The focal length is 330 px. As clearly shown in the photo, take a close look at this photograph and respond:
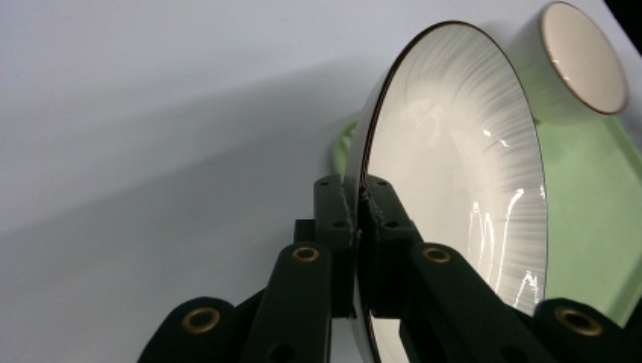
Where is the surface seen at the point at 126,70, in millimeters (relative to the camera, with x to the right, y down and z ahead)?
(-122, -70, 204)

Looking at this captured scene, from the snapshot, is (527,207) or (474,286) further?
(527,207)

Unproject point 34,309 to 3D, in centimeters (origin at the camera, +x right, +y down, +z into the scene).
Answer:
(-13.4, 6.0, 15.3)

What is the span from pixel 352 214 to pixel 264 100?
16.3cm

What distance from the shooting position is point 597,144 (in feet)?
1.26

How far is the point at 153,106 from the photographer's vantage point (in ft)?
0.67

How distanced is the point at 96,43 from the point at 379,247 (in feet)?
0.73

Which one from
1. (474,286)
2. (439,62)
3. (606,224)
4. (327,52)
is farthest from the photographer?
(606,224)

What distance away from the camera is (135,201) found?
18.5 cm

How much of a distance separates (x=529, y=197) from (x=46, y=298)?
0.26 metres

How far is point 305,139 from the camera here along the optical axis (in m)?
0.24

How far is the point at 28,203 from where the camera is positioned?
0.536 ft

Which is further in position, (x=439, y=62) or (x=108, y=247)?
(x=108, y=247)

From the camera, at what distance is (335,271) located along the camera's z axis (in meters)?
0.08

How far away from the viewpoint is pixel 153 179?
0.632ft

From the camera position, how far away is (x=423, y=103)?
16.2 centimetres

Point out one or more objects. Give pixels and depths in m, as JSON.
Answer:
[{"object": "plate", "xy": [461, 168], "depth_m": 0.180}]

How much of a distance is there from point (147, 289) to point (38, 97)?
12.3cm
